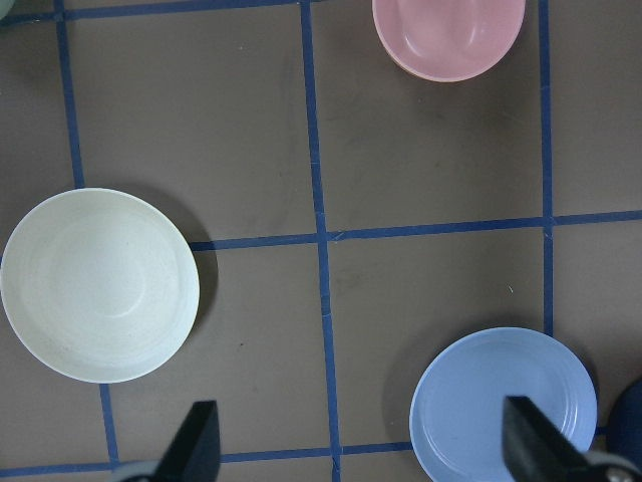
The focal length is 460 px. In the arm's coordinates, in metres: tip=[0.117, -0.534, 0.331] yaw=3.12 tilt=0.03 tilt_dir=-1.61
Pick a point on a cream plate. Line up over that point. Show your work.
Cream plate: pixel (98, 285)
Where the gripper would land: (335, 276)
Offset right in the image ~ -0.250 m
Offset up in the image ~ -0.003 m
Image right, in the arm's axes = (cos(yaw), sin(yaw)) = (cos(3.12), sin(3.12)) = (-1.000, 0.022)
Image up, in the arm's axes = (-sin(yaw), cos(yaw)) = (-0.022, -1.000)
Move = offset right * image right + offset up * image up = -0.250 * (-1.000, 0.022) + (-0.003) * (-0.022, -1.000) = (0.250, -0.002) m
Target = tip + move = (0.117, -0.534) + (0.250, -0.002) = (0.367, -0.536) m
Distance to move = sqrt(0.250**2 + (-0.002)**2) = 0.250 m
Lined up to begin with (within 0.02 m)? 0.250 >= 0.02, so no
